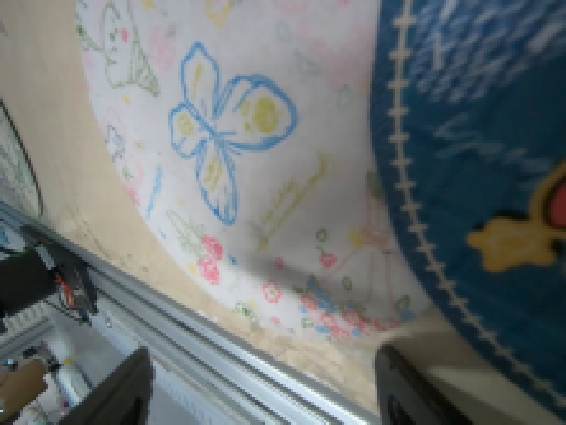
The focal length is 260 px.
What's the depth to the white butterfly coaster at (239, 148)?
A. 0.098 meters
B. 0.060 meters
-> A
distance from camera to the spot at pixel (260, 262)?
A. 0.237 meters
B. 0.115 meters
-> B
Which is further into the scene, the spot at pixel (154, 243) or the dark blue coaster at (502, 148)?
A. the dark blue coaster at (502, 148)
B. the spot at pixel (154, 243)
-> B
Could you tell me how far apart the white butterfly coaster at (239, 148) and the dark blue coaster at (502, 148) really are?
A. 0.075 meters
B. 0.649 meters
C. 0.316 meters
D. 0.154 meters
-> A
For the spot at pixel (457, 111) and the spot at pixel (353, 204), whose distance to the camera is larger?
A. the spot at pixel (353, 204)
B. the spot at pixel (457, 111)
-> A
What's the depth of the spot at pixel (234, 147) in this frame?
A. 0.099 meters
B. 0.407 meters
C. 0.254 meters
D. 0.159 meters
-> A
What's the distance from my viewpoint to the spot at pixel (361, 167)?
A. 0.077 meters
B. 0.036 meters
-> A
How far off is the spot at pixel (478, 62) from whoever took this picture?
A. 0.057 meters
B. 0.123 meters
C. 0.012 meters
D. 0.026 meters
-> A
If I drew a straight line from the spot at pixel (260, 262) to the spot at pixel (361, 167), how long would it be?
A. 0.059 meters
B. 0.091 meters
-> A
